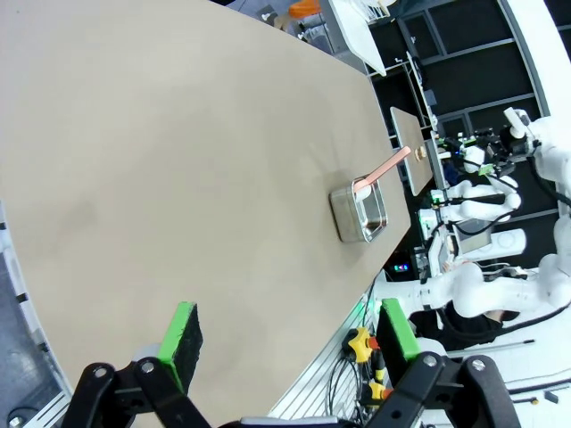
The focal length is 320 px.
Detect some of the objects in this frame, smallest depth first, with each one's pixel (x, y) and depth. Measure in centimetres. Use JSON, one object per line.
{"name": "wooden board", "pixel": [154, 156], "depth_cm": 31.2}
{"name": "rectangular metal container", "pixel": [335, 201], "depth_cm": 61.5}
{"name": "wooden board", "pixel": [409, 132], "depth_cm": 217.8}

